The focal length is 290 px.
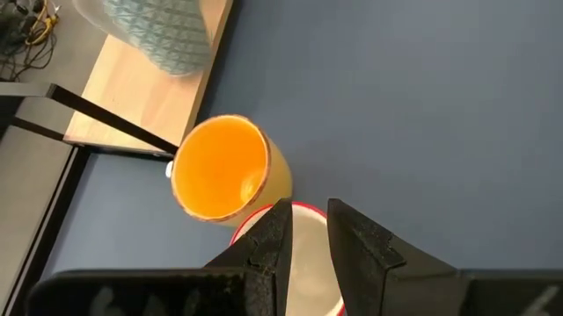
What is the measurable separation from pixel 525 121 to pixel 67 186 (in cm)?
55.7

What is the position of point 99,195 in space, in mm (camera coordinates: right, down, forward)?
(-257, 48, 394)

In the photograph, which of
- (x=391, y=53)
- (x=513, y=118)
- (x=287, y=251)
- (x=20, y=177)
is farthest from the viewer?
(x=20, y=177)

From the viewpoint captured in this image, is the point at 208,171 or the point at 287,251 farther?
the point at 208,171

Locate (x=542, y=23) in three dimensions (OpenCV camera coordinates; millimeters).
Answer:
(258, -138, 282)

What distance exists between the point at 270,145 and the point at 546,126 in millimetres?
249

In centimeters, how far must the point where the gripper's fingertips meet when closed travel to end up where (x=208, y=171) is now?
17.1

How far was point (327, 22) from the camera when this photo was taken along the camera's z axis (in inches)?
14.39

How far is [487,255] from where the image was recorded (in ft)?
0.778

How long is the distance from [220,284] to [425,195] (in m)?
0.272

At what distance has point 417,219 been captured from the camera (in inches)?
10.35

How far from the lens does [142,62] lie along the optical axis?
1.250 feet

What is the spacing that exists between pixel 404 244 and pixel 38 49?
3674mm

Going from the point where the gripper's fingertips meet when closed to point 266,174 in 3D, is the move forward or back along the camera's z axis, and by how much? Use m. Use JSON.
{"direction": "forward", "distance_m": 0.098}

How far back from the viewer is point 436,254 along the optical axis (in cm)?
24.9

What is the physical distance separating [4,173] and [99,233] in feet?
7.803

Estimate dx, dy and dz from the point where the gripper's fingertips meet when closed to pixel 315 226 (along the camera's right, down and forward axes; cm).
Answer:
(1.0, 2.4, 7.4)

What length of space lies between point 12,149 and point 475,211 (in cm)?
282.8

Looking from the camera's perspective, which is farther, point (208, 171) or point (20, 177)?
point (20, 177)

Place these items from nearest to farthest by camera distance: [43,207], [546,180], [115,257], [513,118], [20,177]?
[546,180]
[513,118]
[115,257]
[43,207]
[20,177]

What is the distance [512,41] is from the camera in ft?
0.938

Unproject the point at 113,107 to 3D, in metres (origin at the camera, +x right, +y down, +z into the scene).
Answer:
(-0.223, -0.070, 0.371)

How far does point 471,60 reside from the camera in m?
0.293

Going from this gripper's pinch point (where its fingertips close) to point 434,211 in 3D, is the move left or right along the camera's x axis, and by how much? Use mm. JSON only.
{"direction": "right", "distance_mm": 128}

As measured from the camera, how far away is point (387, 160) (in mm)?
288

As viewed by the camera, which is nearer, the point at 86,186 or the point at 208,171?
the point at 208,171

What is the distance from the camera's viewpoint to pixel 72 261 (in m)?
0.372
